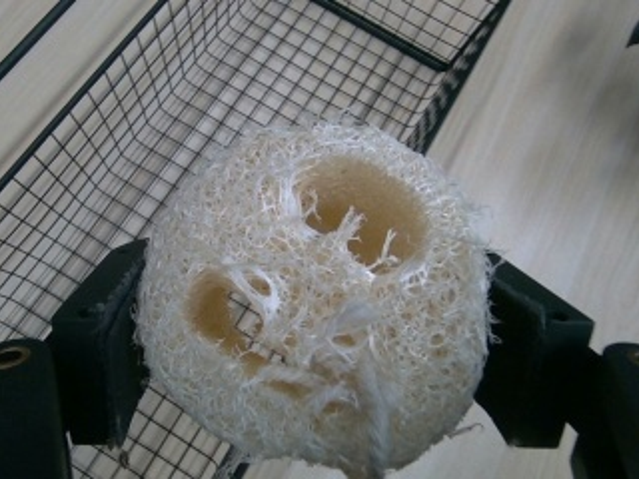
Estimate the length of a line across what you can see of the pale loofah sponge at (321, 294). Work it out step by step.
Physical span ~ 5.3 cm
Endpoints: (148, 256), (488, 332)
Span in the image = sqrt((488 - 148)**2 + (332 - 256)**2) = 348 px
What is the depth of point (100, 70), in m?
0.20
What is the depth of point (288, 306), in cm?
6.1
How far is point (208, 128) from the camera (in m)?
0.28
